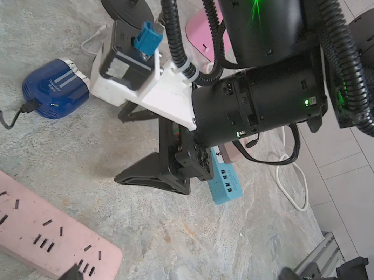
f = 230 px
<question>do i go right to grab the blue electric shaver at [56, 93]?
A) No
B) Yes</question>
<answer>A) No</answer>
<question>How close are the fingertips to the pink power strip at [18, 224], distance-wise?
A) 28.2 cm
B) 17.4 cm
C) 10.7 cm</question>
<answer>B) 17.4 cm</answer>
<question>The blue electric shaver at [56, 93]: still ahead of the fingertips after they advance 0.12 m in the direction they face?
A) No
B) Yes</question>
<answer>B) Yes</answer>
